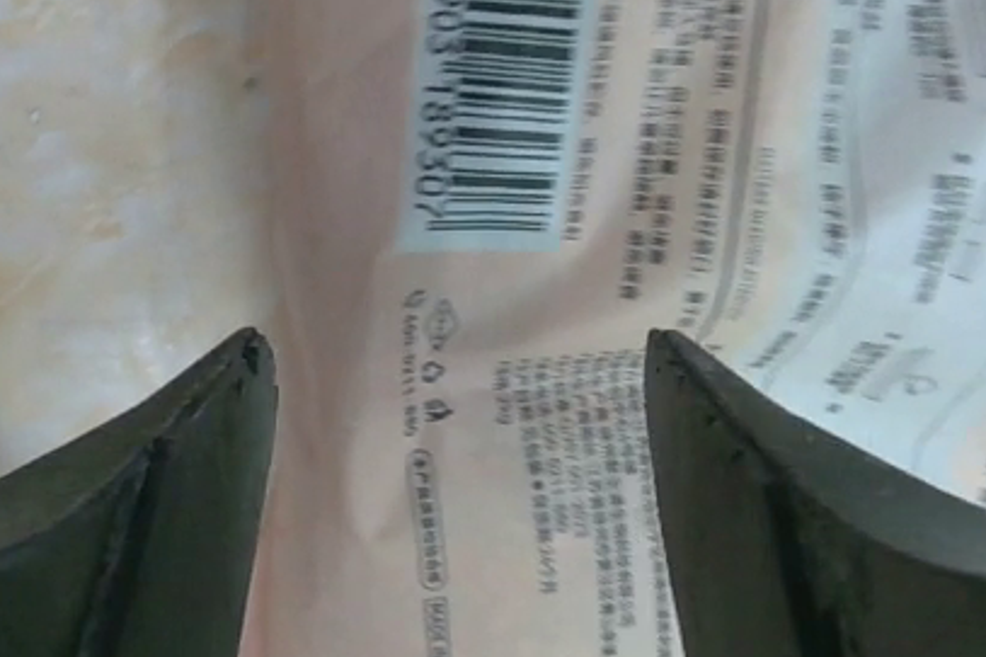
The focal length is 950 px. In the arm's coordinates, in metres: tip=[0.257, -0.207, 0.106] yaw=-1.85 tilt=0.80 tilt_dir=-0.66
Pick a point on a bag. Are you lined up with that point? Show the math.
Bag: pixel (628, 56)
Going straight down, the gripper lands at: (400, 311)
Gap right in the picture: about 0.040 m
Gap up in the picture: about 0.048 m
Picture right, in the arm's axes = (cos(yaw), sin(yaw)) = (cos(-1.85), sin(-1.85)) = (-0.276, -0.961)
Picture up, in the arm's axes = (-sin(yaw), cos(yaw)) = (0.961, -0.276)
Move = gap right * picture right + gap up * picture up = 0.040 * (-0.276, -0.961) + 0.048 * (0.961, -0.276) = (0.035, -0.052) m
Target = tip + move = (0.257, -0.207) + (0.035, -0.052) = (0.292, -0.259) m
Length of the move = sqrt(0.035^2 + (-0.052)^2) = 0.063 m
Lined up (within 0.02 m)? 0.063 >= 0.02, so no
